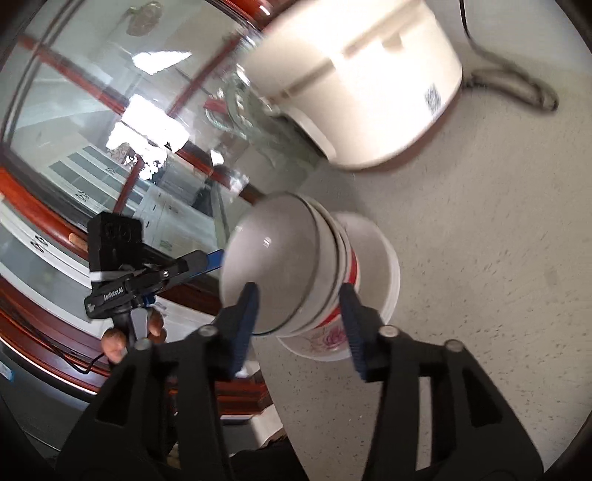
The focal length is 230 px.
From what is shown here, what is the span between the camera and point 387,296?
16.6 centimetres

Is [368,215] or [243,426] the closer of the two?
[368,215]

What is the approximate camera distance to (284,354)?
236 millimetres

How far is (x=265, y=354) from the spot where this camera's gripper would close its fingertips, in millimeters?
173

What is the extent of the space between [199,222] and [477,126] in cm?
251.6

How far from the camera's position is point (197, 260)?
7.50 inches

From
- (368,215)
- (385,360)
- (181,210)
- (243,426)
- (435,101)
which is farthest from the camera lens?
(181,210)

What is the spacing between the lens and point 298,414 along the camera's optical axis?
18.1cm

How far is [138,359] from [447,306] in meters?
0.194

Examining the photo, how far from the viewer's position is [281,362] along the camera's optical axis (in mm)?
232

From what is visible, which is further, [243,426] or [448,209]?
[243,426]

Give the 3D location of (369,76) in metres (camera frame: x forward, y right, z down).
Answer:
(0.141, 0.055, -0.123)

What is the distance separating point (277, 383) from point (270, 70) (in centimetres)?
30.8

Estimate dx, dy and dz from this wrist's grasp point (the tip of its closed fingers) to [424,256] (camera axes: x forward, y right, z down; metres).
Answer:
(0.050, 0.110, -0.017)

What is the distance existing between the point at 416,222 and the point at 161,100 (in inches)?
19.75

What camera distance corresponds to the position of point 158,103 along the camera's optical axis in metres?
0.352

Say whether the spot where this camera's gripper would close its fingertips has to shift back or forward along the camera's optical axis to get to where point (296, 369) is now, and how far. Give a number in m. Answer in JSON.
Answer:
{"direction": "forward", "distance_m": 0.085}

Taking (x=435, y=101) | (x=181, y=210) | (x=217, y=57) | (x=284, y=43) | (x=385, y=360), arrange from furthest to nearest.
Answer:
(x=181, y=210) > (x=217, y=57) > (x=435, y=101) > (x=284, y=43) > (x=385, y=360)

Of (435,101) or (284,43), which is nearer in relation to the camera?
(284,43)

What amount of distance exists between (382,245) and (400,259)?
1.09 inches

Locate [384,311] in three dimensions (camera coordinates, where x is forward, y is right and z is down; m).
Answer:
(0.165, 0.068, 0.061)

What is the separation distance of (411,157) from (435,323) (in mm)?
186

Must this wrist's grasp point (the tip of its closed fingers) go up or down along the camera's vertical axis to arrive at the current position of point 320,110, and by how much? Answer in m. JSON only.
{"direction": "up", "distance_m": 0.138}

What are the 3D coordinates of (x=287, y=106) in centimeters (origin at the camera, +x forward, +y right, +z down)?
(17.4, -1.0, -10.9)

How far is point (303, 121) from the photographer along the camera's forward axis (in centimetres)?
18.3

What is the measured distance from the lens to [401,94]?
153 millimetres

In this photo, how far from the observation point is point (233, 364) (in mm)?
68
